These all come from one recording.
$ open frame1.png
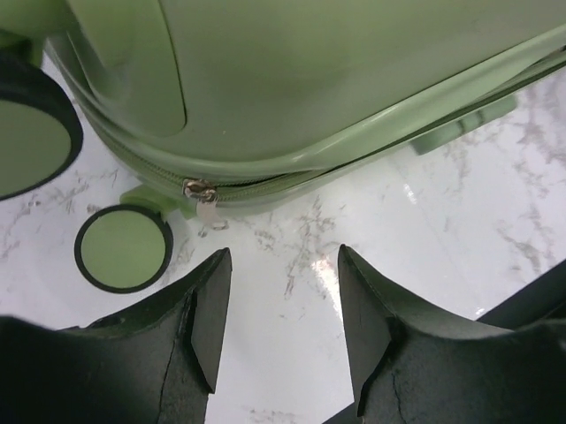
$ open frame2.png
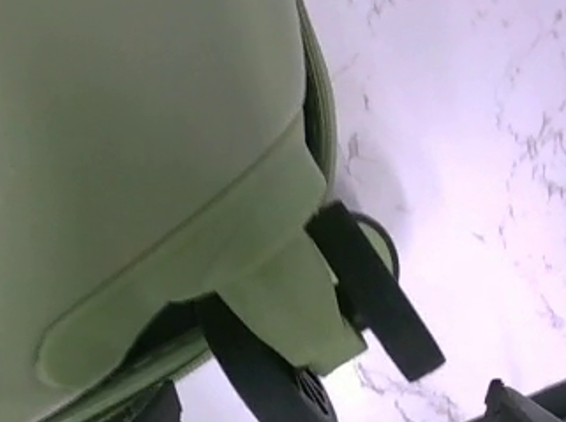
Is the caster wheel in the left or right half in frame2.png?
right
